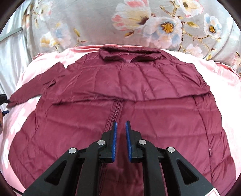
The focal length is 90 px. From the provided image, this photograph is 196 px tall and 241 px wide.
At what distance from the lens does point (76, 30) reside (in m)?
0.361

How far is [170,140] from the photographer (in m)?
0.113

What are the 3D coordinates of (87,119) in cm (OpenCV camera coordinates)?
(-5.9, 3.1, 15.4)

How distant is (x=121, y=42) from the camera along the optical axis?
41.5 centimetres

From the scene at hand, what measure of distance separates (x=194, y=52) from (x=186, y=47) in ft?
0.224

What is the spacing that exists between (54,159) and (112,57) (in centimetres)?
34.1

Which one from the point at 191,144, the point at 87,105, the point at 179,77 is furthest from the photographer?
the point at 179,77

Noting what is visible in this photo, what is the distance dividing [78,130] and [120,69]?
0.211 m

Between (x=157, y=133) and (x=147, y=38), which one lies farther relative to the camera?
(x=147, y=38)

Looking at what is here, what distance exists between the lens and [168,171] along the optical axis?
0.047 m

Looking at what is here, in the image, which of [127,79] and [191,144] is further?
[127,79]

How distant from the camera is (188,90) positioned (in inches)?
6.98

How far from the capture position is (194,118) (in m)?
0.134

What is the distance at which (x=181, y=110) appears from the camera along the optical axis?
15.2 cm

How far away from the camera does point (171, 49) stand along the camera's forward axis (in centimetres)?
41.2

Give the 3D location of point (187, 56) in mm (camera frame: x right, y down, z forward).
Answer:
(348, -232, 356)

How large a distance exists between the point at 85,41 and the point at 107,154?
56.1cm
